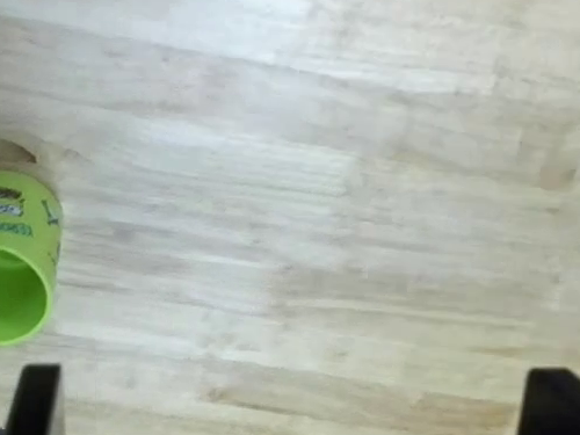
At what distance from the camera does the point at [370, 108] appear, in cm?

59.7 cm

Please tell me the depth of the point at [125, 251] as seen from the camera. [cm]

63.2 cm

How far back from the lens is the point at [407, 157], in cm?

62.1 cm

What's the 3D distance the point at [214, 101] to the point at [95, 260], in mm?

154 mm

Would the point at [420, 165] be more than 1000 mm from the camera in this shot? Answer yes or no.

No

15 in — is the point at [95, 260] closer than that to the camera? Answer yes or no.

No

